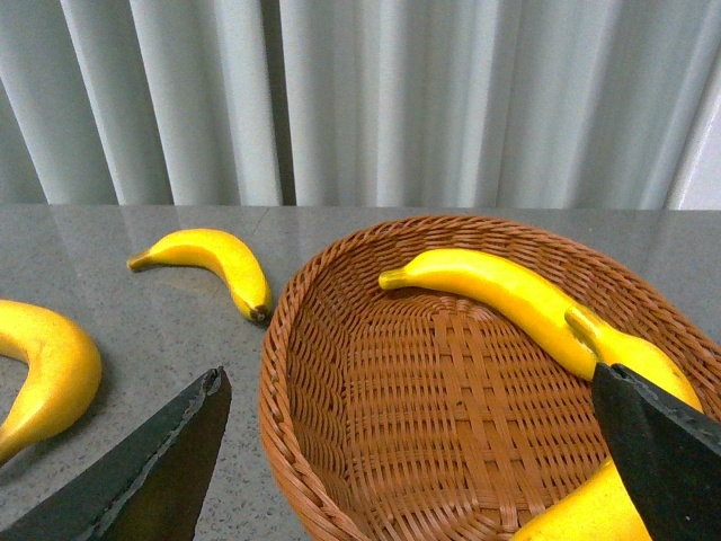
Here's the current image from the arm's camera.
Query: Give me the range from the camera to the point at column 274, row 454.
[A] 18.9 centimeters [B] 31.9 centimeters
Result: A
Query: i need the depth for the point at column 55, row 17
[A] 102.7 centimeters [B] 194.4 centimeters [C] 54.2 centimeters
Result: C
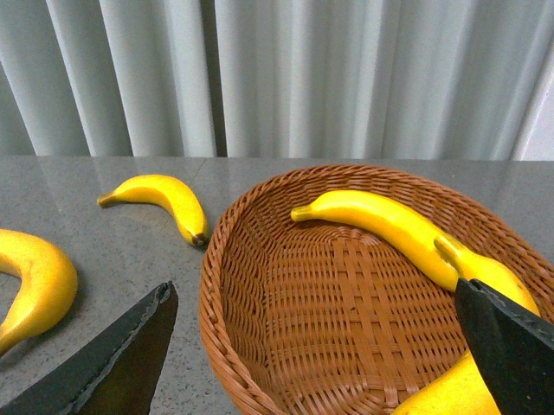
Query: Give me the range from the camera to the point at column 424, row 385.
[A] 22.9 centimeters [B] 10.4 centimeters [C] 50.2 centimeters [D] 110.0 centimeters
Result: A
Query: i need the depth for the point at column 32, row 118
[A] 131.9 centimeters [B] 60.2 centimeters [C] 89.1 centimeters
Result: B
